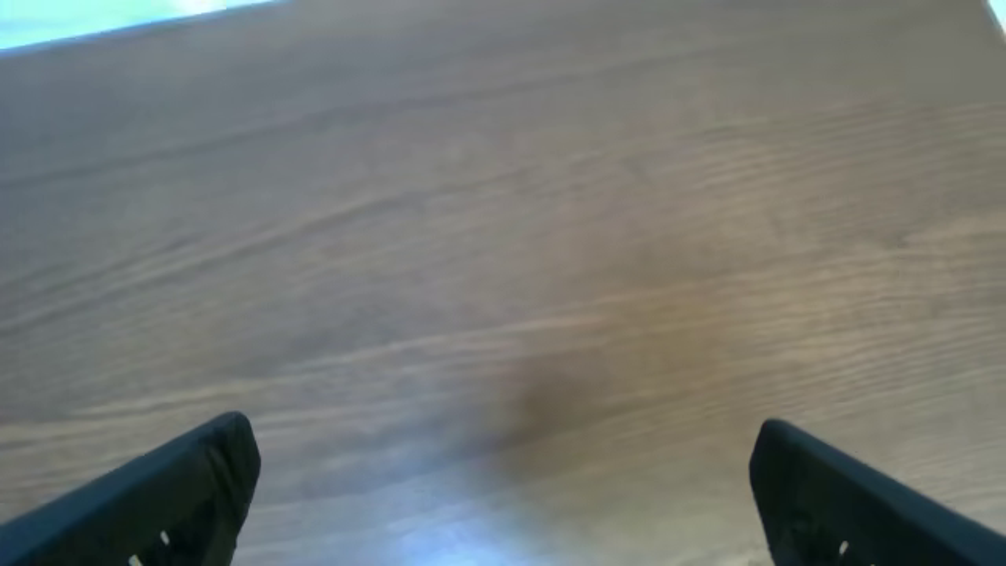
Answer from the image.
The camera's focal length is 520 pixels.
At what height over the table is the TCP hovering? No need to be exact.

9 in.

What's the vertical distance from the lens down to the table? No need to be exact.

13 in.

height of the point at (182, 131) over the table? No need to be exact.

0 in.

